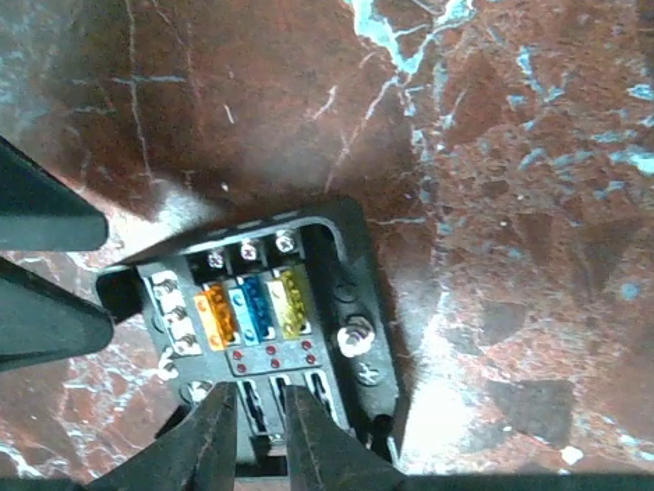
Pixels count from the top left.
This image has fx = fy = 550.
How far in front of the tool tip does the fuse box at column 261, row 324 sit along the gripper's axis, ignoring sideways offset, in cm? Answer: 2.9 cm
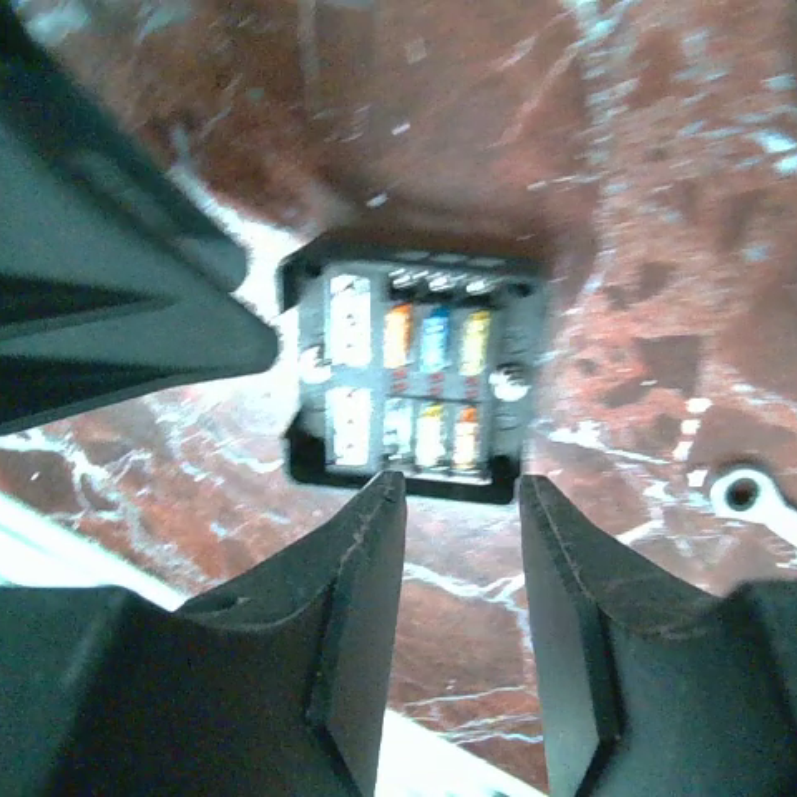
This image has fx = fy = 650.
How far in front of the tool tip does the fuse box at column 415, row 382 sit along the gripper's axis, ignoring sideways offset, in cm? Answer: 6.7 cm
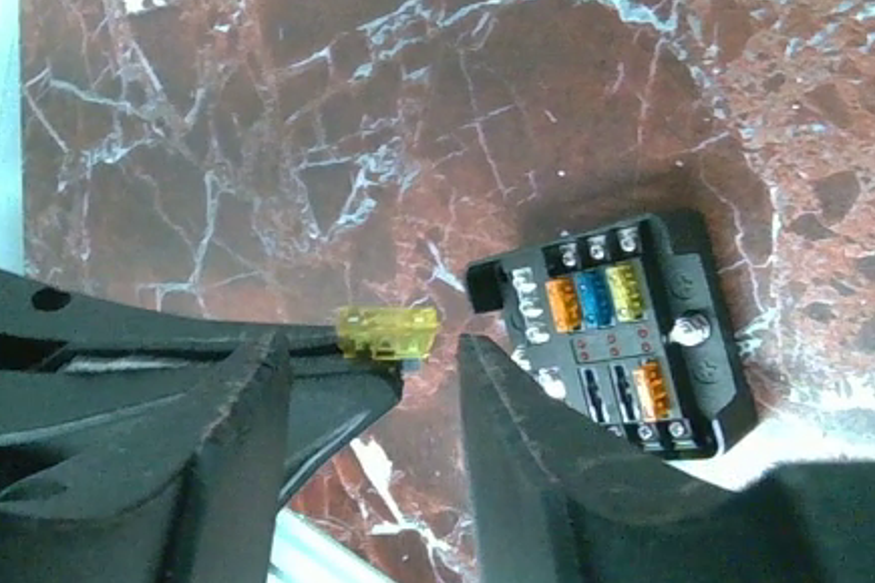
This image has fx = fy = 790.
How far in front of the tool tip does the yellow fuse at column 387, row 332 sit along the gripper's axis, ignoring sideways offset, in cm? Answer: 0.6 cm
